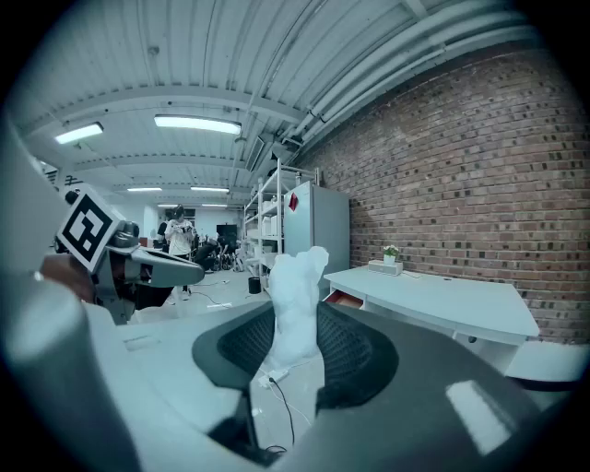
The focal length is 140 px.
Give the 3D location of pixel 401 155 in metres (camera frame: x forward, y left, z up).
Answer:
(0.920, -0.879, 0.677)

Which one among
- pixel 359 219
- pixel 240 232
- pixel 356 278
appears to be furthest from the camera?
pixel 240 232

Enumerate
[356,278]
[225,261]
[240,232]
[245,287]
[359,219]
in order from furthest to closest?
1. [240,232]
2. [225,261]
3. [245,287]
4. [359,219]
5. [356,278]

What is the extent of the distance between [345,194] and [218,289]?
2611mm

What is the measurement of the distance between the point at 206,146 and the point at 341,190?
282.5 centimetres

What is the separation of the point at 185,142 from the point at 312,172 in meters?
2.60

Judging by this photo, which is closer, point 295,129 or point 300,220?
point 300,220

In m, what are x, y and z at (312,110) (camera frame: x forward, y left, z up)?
(1.265, -0.174, 1.427)

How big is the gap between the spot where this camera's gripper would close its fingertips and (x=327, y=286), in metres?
1.25

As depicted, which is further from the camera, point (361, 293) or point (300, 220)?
point (300, 220)

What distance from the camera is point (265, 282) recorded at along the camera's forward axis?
6.923 ft

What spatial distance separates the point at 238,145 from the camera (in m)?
2.34

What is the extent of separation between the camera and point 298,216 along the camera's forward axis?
1287mm

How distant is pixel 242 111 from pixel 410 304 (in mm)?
2721

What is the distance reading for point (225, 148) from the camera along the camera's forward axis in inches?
98.24

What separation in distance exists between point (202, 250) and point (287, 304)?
13.864ft

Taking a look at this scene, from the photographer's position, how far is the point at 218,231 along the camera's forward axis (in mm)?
4112

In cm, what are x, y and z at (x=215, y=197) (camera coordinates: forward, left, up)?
(422.7, 279.9, 126.7)

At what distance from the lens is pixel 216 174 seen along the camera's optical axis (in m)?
3.52

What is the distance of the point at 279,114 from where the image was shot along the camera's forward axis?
1488mm

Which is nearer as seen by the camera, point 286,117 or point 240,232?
point 286,117

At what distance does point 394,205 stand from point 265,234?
1.71 meters

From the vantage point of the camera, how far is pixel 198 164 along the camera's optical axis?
8.532ft

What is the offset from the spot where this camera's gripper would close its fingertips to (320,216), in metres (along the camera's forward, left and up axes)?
(1.096, -0.206, 0.219)

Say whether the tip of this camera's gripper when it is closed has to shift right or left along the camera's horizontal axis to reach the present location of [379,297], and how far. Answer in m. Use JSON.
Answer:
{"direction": "right", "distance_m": 0.415}

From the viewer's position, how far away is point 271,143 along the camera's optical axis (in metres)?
2.04

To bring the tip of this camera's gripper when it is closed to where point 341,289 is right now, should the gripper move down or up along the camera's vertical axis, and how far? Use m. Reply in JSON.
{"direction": "down", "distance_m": 0.324}
